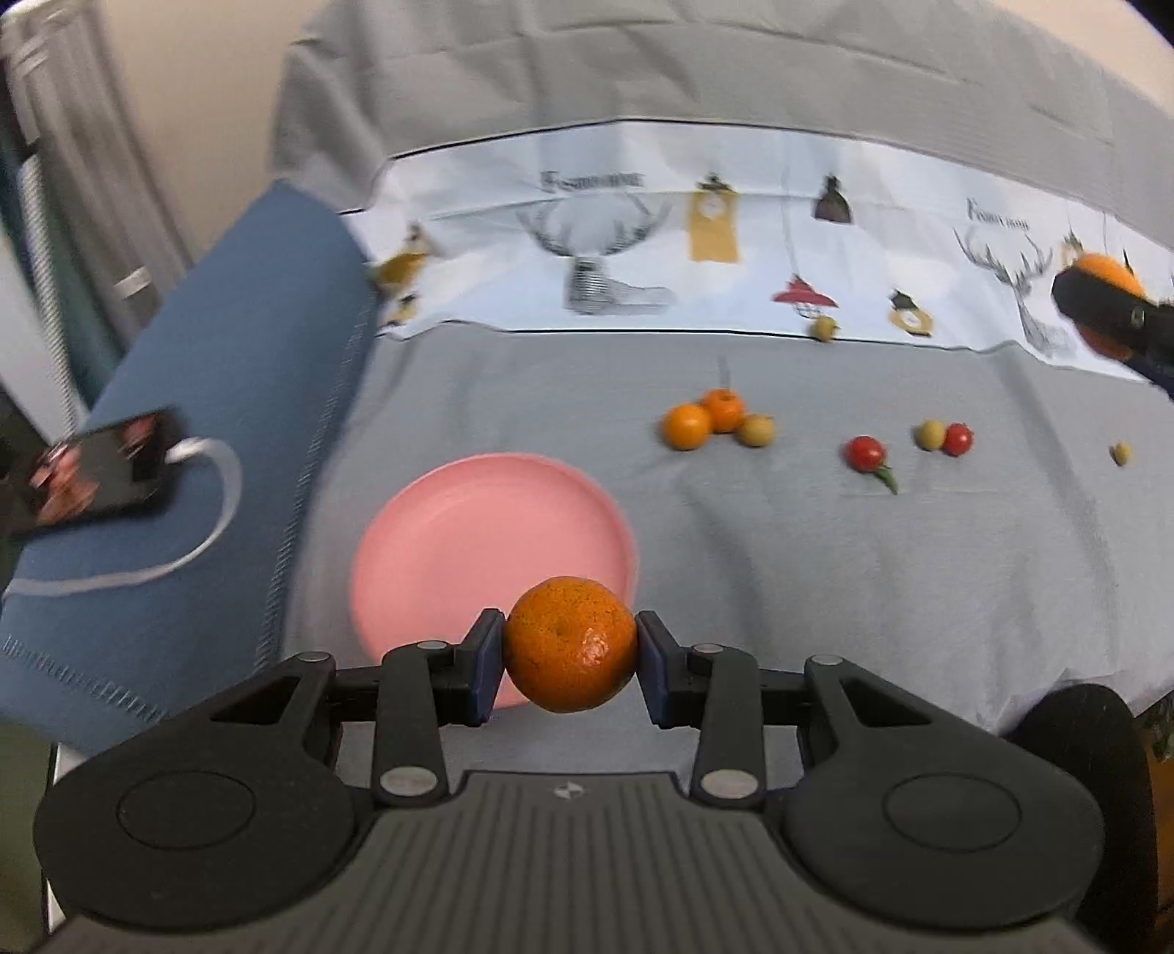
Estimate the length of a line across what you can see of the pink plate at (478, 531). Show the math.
Physical size ≈ 20.4 cm
Edges: (351, 574), (623, 515)
Size in the image = √((623 − 351)² + (574 − 515)²) = 278 px
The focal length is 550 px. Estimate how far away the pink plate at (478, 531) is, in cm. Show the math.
Depth = focal length × physical size ÷ size in the image = 550 × 20.4 ÷ 278 = 40.4 cm
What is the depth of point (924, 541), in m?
0.385
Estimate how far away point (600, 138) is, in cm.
54.8
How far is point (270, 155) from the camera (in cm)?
54.1
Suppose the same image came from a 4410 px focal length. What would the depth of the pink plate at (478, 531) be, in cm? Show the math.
Depth = focal length × physical size ÷ size in the image = 4410 × 20.4 ÷ 278 = 323.6 cm
